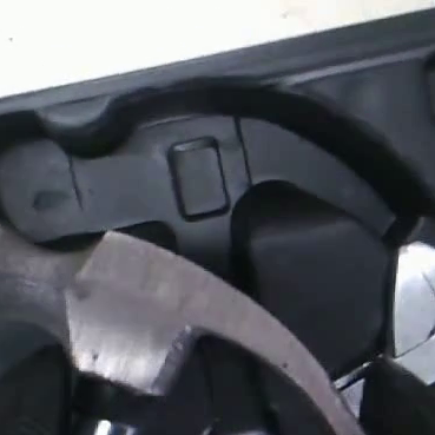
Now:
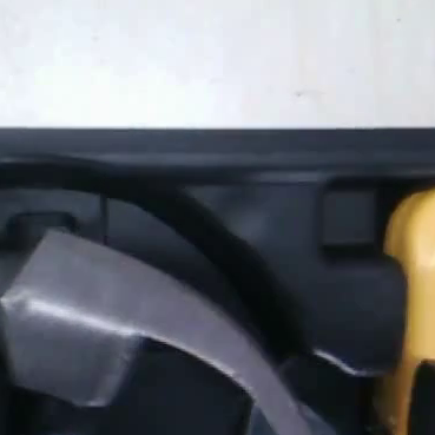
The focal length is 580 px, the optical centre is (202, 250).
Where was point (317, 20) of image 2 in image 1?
out of view
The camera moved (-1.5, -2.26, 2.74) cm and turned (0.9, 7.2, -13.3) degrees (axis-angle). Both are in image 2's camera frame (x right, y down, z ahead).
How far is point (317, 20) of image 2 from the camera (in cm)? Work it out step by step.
Match in image 1: out of view, so can't triangulate
Depth by eye ≈ 13.3 cm
